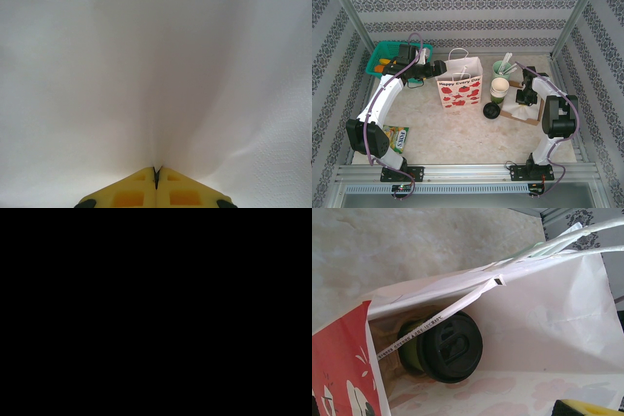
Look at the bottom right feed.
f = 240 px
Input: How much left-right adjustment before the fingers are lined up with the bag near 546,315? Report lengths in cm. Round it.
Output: Right 12cm.
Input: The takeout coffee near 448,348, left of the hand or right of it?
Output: Right.
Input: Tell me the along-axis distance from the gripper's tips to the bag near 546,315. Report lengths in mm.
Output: About 156mm.
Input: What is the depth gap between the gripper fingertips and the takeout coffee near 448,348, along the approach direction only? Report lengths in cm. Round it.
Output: About 16cm.
